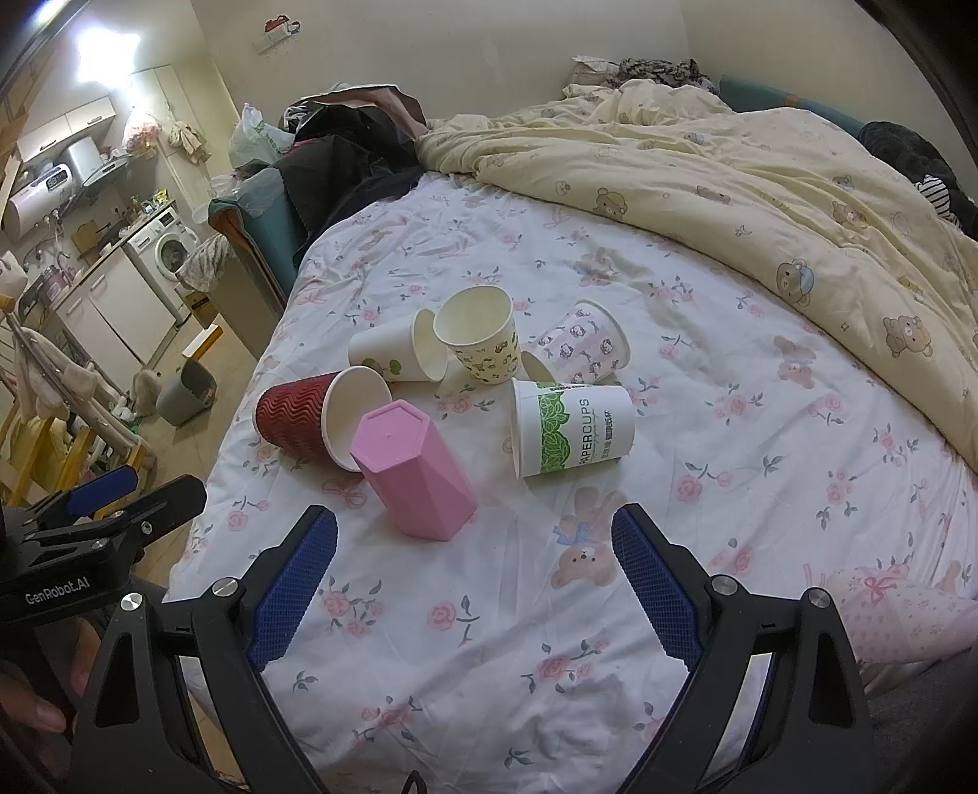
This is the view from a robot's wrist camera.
Cropping slivers off the image's upper edge, which object is lost sooner, the pink cup at (x=416, y=477) or the yellow cup at (x=480, y=336)?
a) the pink cup
b) the yellow cup
b
From the camera's view, would pushing the pink cup at (x=416, y=477) on its right side make it slide toward the green-printed cup at (x=575, y=428)?
a) no
b) yes
a
Tracing a straight line with your finger from the pink-patterned cup at (x=587, y=346) toward the pink cup at (x=416, y=477), do you move left or right?
a) right
b) left
b
